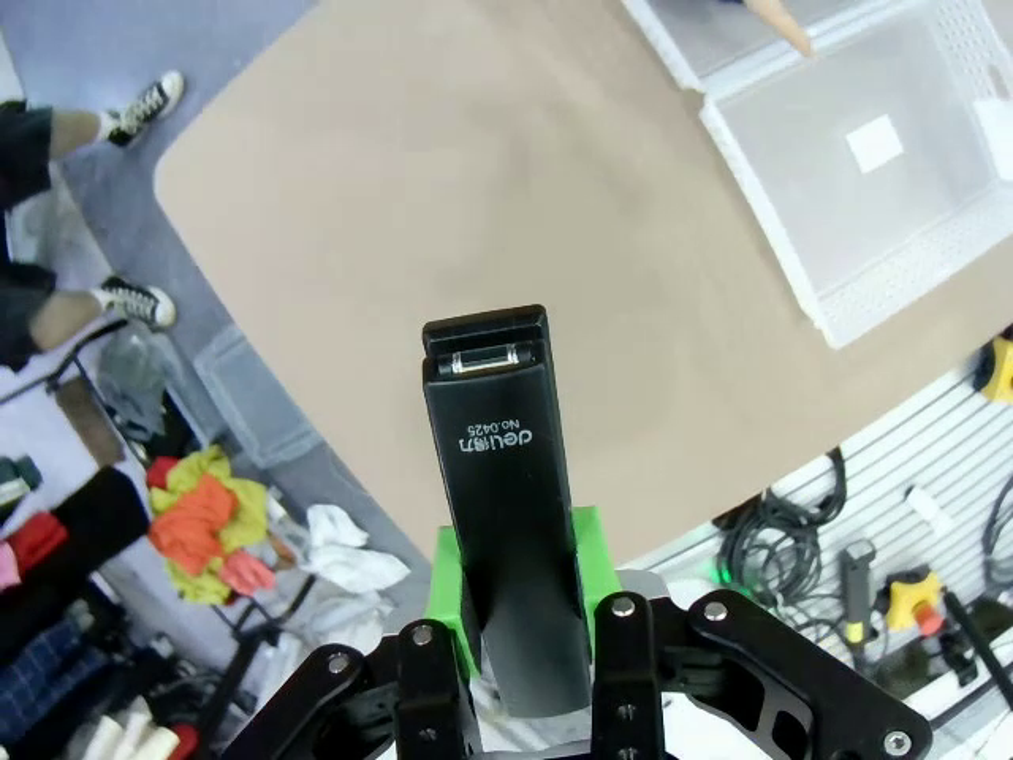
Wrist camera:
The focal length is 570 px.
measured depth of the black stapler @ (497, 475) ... 12.8 centimeters
